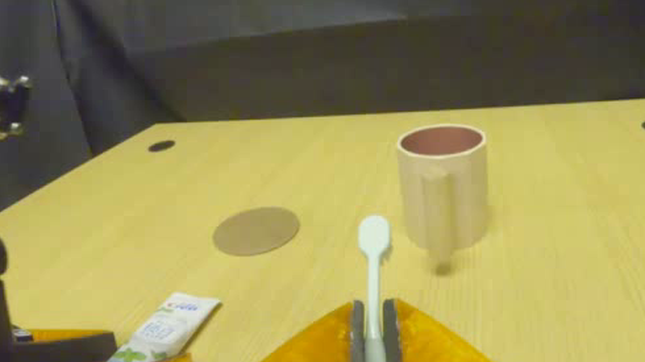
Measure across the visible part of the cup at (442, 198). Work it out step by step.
Physical span ≈ 6.9 cm
Edge pixels: (403, 198), (487, 198)
Span in pixels = 487 - 403 = 84 px
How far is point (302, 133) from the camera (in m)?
0.701
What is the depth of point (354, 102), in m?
0.753
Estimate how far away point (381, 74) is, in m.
0.722
